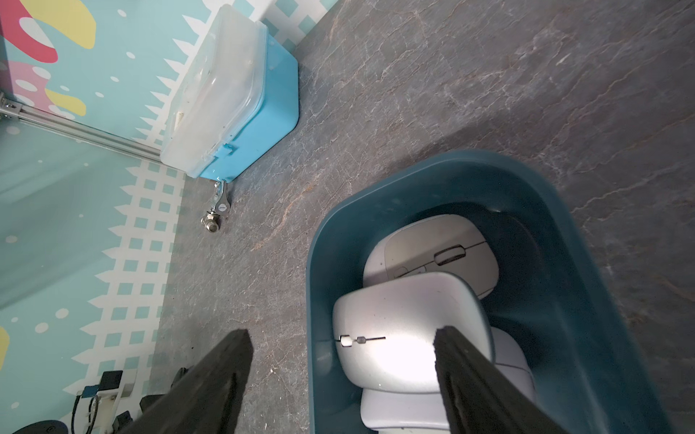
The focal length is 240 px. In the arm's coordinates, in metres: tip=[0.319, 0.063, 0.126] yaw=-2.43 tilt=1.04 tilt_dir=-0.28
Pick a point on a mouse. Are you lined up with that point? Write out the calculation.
Mouse: at (389, 317)
Going straight down, the gripper lands at: (412, 336)
Gap right in the image ≈ -0.013 m
Gap up in the image ≈ 0.009 m
Image right, in the arm's axes = (cos(yaw), sin(yaw)) = (cos(-2.43), sin(-2.43)) = (-0.757, -0.653)
Image up, in the arm's axes = (-sin(yaw), cos(yaw)) = (0.653, -0.757)
Move = gap right · image right + gap up · image up = -0.013 · (-0.757, -0.653) + 0.009 · (0.653, -0.757) = (0.016, 0.002) m
New position = tip + move = (0.319, 0.063) + (0.016, 0.002) = (0.335, 0.065) m
Distance to move = √(0.016² + 0.002²) = 0.016 m
Lined up (within 0.02 m)? 0.016 < 0.02, so yes
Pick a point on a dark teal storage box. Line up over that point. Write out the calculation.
Dark teal storage box: at (548, 303)
Going straight down, the gripper lands at: (412, 336)
Gap right in the image ≈ 0.058 m
Gap up in the image ≈ 0.017 m
Image right, in the arm's axes = (cos(yaw), sin(yaw)) = (cos(-2.43), sin(-2.43)) = (-0.757, -0.653)
Image up, in the arm's axes = (-sin(yaw), cos(yaw)) = (0.653, -0.757)
Move = gap right · image right + gap up · image up = 0.058 · (-0.757, -0.653) + 0.017 · (0.653, -0.757) = (-0.033, -0.051) m
New position = tip + move = (0.319, 0.063) + (-0.033, -0.051) = (0.286, 0.012) m
Distance to move = √((-0.033)² + (-0.051)²) = 0.061 m
Lined up to begin with (within 0.02 m)? 0.061 ≥ 0.02, so no
